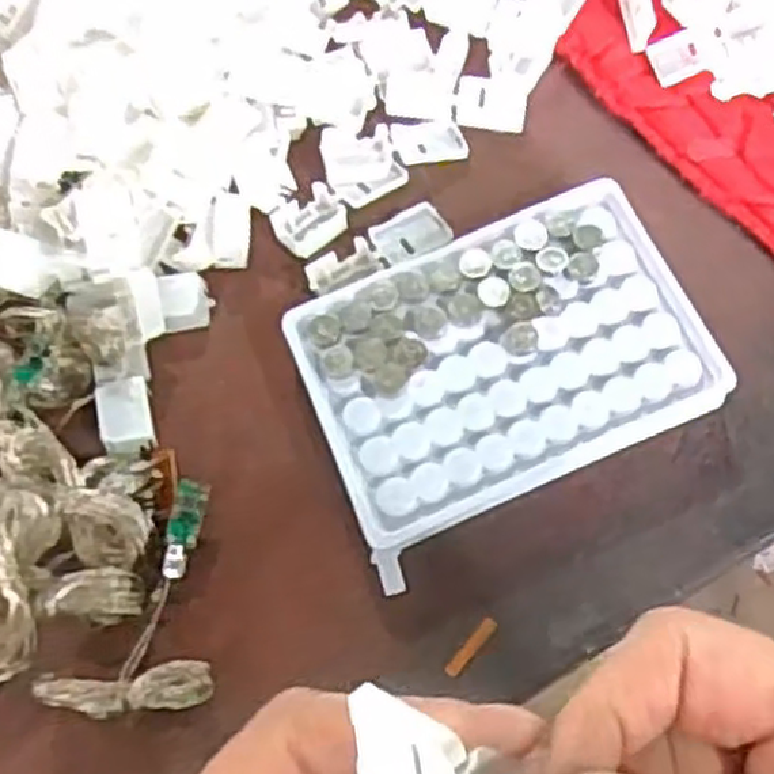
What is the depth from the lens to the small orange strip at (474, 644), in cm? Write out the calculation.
Edge pixels: (494, 620), (447, 676)
True size parallel to the image plane ≈ 2.3 cm
Apparent size = √((494 - 447)² + (676 - 620)²) = 73 px
Focal length ≈ 1030 px
Depth = focal length × true size / apparent size = 1030 × 2.3 / 73 = 32.5 cm
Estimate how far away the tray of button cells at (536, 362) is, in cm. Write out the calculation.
Edge pixels: (330, 456), (667, 261)
True size parallel to the image plane ≈ 13.5 cm
Apparent size = √((667 - 330)² + (456 - 261)²) = 389 px
Depth = focal length × true size / apparent size = 1030 × 13.5 / 389 = 35.7 cm
